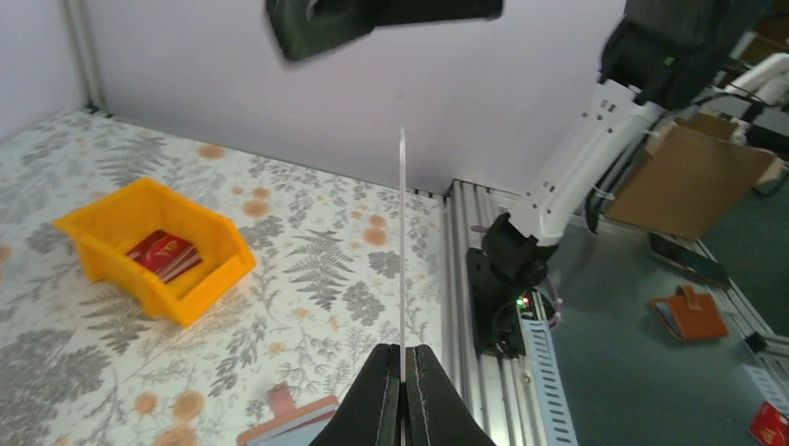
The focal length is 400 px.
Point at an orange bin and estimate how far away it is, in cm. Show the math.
Position in the image: (111, 225)
Endpoints: (87, 205), (226, 290)
Size in pixels = √((226 - 87)² + (290 - 205)²) = 163 px
Real size ≈ 18.5 cm
Depth = focal length × real size / size in pixels = 400 × 18.5 / 163 = 45.4 cm
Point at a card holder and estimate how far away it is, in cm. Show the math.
Position in the image: (688, 313)
Endpoints: (676, 290), (699, 339)
Size in pixels = √((699 - 676)² + (339 - 290)²) = 54 px
Real size ≈ 8.6 cm
Depth = focal length × real size / size in pixels = 400 × 8.6 / 54 = 63.7 cm
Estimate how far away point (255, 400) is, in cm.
42.2
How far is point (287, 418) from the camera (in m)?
0.416
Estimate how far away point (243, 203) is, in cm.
64.3
